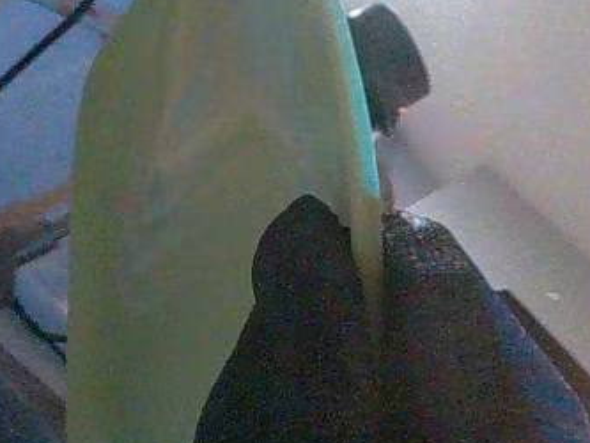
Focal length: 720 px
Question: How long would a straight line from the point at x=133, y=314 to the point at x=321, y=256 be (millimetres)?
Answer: Straight line: 133 mm.

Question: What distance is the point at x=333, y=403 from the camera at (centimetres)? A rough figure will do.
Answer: It's roughly 6 cm from the lens.

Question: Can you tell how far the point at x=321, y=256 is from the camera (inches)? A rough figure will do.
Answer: Estimated at 3 in.

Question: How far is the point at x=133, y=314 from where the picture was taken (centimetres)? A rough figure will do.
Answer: Looks like 20 cm.

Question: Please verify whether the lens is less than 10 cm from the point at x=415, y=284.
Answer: yep

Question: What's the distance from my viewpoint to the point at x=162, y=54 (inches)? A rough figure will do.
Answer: About 8 in from the camera.

